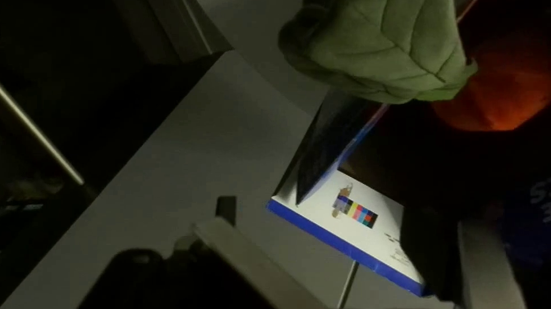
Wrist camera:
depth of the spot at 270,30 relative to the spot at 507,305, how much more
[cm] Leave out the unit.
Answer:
44.7
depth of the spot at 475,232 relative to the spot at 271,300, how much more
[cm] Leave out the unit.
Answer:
5.0
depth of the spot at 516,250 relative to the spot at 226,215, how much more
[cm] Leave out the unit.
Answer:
20.4
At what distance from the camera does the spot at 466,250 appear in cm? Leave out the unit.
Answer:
12.7
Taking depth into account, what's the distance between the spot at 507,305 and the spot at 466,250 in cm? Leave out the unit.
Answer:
3.6
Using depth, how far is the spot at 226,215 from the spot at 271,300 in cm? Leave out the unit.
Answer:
5.8
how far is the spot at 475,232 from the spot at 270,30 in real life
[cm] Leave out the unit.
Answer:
44.7
